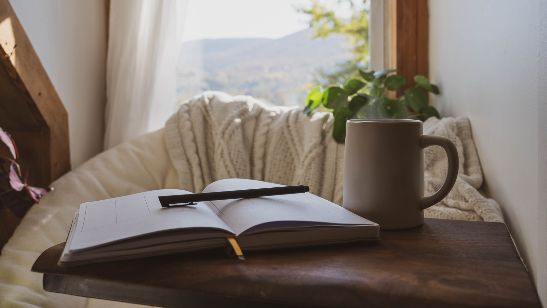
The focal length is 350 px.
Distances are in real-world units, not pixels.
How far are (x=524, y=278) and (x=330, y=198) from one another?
0.88 metres

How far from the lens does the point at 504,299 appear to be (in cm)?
30

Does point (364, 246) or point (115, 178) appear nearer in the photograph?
point (364, 246)

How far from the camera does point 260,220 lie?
15.6 inches

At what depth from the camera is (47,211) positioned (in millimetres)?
1075

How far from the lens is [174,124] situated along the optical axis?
1318 mm

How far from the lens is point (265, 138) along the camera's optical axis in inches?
50.2

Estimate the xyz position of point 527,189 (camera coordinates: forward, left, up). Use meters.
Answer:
(0.52, -0.38, -0.05)

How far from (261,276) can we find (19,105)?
46.5 inches

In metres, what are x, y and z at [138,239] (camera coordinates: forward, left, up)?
(0.36, 0.14, -0.09)

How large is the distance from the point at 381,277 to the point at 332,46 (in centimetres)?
155

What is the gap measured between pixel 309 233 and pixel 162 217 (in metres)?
0.17

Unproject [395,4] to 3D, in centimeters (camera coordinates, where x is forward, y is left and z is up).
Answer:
(147, -51, 63)

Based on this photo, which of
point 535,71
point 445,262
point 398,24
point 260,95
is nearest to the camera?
point 445,262

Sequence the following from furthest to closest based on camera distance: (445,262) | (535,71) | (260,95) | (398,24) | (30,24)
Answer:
1. (260,95)
2. (398,24)
3. (30,24)
4. (535,71)
5. (445,262)

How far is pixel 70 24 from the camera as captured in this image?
136 centimetres

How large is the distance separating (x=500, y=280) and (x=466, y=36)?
80 centimetres

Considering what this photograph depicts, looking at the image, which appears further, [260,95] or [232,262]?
[260,95]

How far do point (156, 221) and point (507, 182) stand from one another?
620 mm

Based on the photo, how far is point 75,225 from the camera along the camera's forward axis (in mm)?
423

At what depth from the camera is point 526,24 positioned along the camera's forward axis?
514mm

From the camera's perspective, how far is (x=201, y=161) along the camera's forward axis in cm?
127

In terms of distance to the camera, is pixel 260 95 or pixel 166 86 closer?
pixel 166 86
